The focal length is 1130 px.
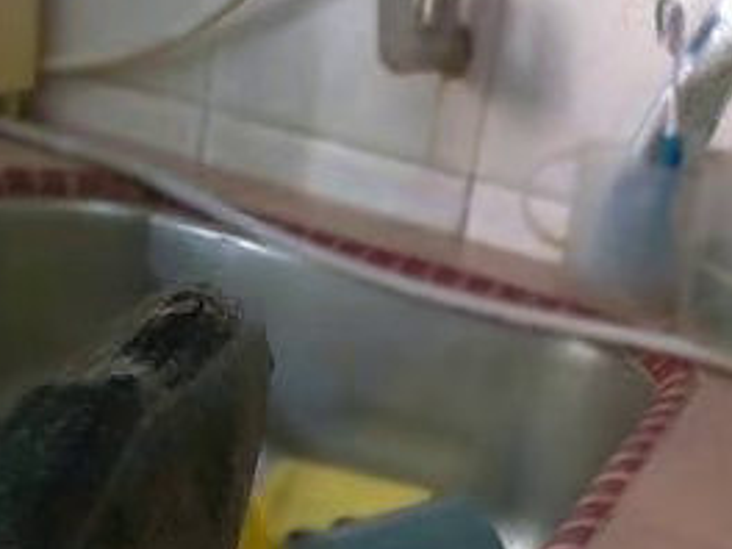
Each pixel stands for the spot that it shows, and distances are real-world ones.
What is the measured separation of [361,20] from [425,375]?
223mm

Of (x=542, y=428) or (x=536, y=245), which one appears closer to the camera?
(x=542, y=428)

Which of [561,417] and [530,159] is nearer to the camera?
[561,417]

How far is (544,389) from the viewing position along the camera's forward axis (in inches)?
21.98

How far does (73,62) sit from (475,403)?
374mm

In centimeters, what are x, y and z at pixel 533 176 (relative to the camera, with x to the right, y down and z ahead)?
(9.8, -5.7, 64.2)

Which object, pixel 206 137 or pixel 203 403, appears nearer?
pixel 203 403

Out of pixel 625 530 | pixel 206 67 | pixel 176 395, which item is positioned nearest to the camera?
pixel 176 395

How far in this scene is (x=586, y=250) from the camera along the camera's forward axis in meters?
0.572

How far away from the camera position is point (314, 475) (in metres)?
0.623

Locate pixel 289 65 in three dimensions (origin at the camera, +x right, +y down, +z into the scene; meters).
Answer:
(-0.045, -0.129, 0.703)

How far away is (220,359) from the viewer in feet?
0.298

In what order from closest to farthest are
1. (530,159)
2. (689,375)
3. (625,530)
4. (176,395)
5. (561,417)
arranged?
(176,395)
(625,530)
(689,375)
(561,417)
(530,159)

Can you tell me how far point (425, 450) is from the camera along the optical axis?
604 millimetres

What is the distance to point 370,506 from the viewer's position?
0.595m

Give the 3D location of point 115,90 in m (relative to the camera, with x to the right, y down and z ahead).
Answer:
(-0.163, -0.122, 0.768)

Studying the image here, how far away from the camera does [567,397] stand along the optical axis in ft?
1.802

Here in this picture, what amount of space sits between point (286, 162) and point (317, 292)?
5.24 inches

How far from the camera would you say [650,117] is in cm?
53.0

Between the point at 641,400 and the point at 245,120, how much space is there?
13.36 inches

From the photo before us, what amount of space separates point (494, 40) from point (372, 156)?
0.351 feet

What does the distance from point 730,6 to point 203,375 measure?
464 millimetres

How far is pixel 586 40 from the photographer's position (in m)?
0.610
